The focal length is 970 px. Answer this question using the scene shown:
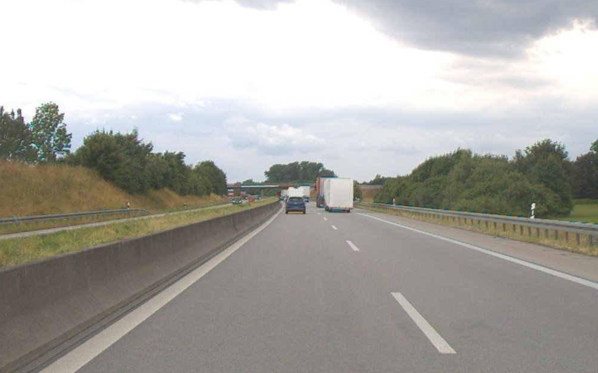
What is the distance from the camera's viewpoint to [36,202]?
76476mm

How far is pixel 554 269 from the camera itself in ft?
66.2

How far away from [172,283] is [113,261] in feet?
10.1

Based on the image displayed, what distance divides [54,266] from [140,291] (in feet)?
13.1

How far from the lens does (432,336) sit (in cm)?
1060

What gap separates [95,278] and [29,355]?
357 cm

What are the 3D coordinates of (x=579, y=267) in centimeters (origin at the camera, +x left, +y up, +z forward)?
(-610, -168, 2091)

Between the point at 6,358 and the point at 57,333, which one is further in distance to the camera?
the point at 57,333

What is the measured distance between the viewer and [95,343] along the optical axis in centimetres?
1002

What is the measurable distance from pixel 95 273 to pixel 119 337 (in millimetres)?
2176

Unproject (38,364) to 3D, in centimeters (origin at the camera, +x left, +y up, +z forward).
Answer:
(235, -154, 881)

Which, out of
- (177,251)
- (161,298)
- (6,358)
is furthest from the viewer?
(177,251)

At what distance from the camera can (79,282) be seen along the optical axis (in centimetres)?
1158

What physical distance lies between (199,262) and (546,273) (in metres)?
7.75

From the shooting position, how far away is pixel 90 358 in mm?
9185

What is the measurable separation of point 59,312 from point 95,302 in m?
1.53

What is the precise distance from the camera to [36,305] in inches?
386

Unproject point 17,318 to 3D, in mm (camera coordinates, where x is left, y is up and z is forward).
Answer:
(2633, -1184, 9162)

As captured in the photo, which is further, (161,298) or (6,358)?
(161,298)

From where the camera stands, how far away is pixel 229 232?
1295 inches

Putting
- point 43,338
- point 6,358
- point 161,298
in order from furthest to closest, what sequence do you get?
point 161,298 → point 43,338 → point 6,358

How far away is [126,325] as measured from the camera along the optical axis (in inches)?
453
